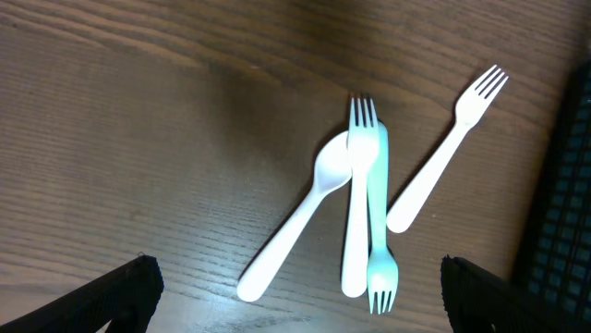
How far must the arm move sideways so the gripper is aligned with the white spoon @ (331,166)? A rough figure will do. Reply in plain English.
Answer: For the white spoon: 3 centimeters right.
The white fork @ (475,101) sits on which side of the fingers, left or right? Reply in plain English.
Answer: Right for the white fork @ (475,101).
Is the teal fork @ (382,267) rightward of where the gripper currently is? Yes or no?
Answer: yes
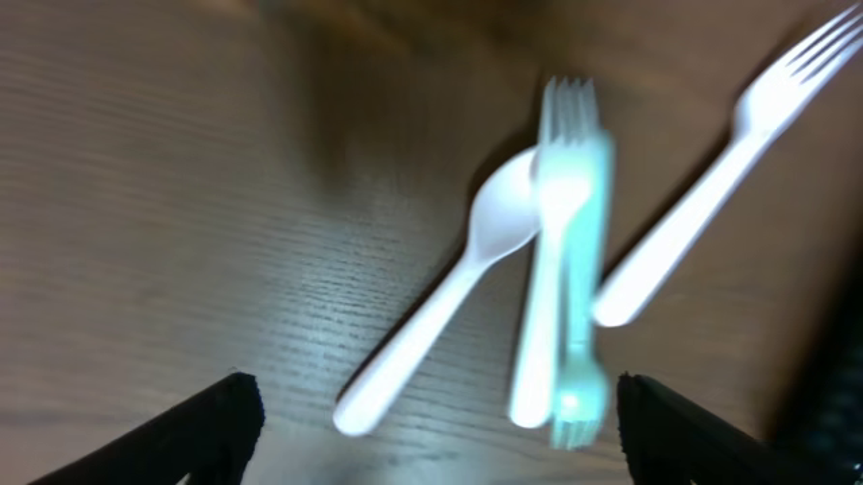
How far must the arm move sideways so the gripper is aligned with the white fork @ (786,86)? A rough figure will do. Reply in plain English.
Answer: For the white fork @ (786,86): 16 centimeters right.
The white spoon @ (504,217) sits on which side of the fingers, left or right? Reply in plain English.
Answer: Right for the white spoon.
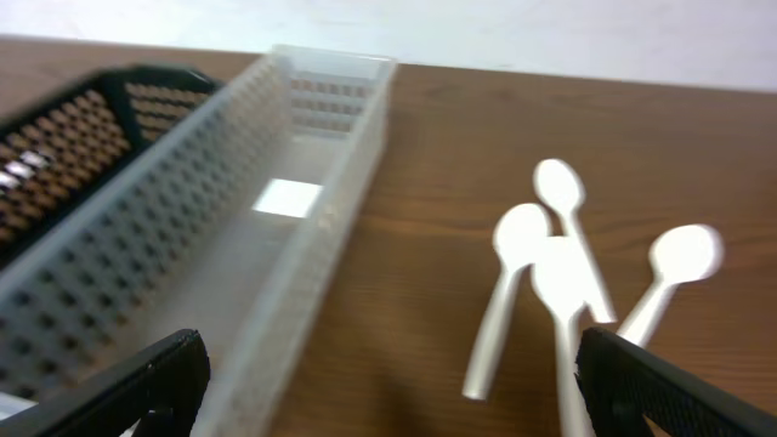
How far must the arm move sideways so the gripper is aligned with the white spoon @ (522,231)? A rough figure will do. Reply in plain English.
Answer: For the white spoon @ (522,231): 11 centimeters right.
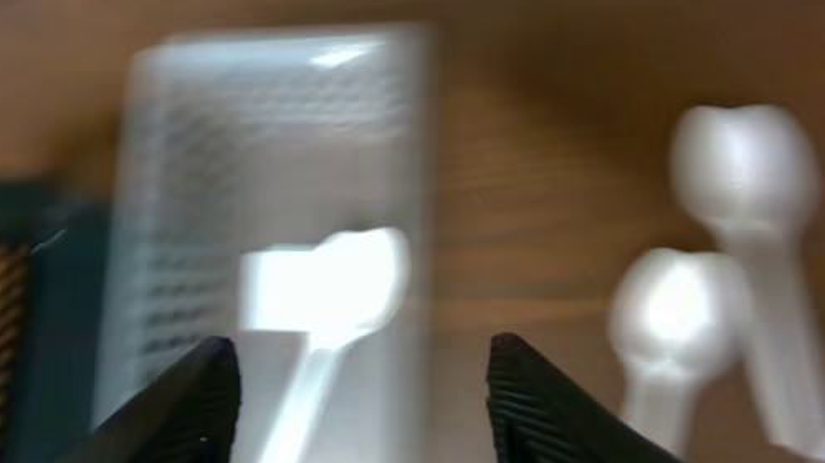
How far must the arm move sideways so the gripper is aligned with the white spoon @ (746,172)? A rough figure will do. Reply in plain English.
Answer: For the white spoon @ (746,172): 20 centimeters right.
